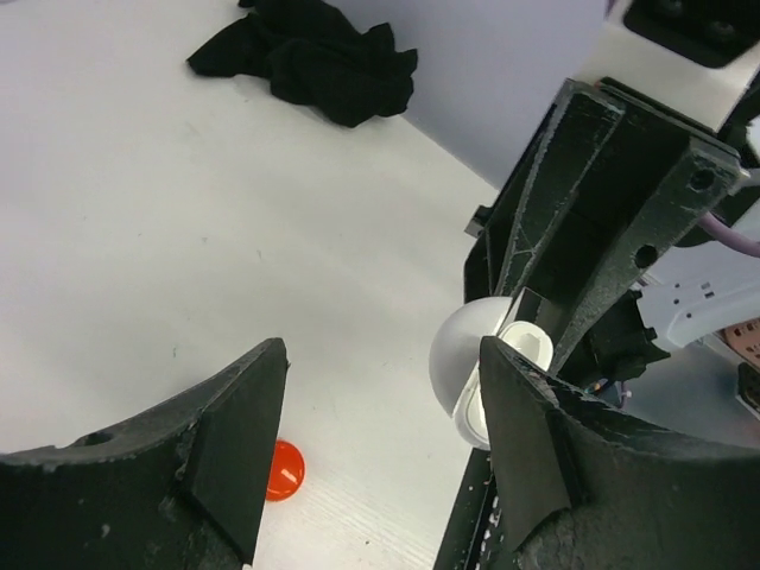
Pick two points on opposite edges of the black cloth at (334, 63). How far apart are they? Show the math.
Physical span ≈ 26.4 cm
Edge pixels: (229, 26), (412, 91)
Apparent span = sqrt((412 - 229)^2 + (91 - 26)^2) = 194 px
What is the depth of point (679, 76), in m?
0.17
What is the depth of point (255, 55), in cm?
60.4
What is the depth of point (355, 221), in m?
0.58
